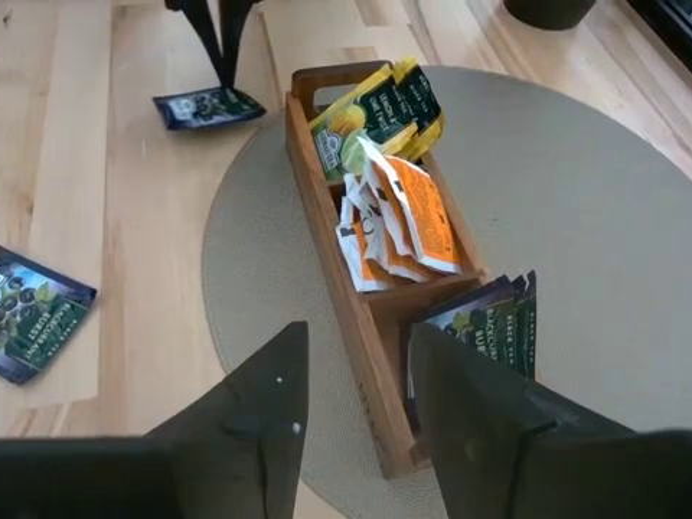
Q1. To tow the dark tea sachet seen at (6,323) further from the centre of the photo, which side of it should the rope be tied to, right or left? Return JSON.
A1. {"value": "left"}

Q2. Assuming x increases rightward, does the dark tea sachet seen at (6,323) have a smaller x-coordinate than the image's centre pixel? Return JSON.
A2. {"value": "yes"}

